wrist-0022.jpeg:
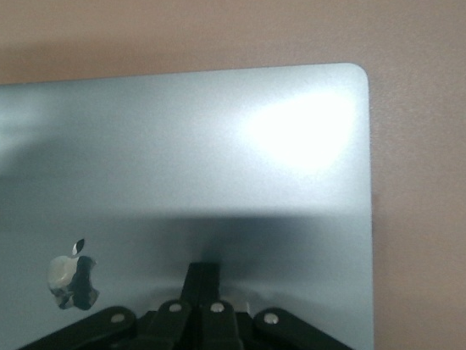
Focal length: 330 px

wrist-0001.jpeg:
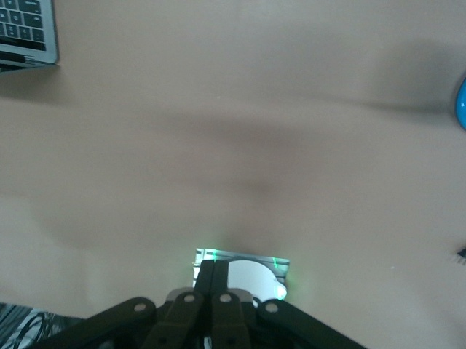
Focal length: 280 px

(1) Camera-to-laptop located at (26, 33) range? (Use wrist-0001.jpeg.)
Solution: About 412 millimetres.
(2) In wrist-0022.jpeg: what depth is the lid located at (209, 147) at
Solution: About 158 millimetres.
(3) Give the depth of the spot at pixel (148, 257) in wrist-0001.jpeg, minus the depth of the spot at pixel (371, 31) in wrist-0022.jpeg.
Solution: 437 millimetres.
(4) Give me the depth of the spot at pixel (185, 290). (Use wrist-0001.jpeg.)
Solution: About 124 millimetres.
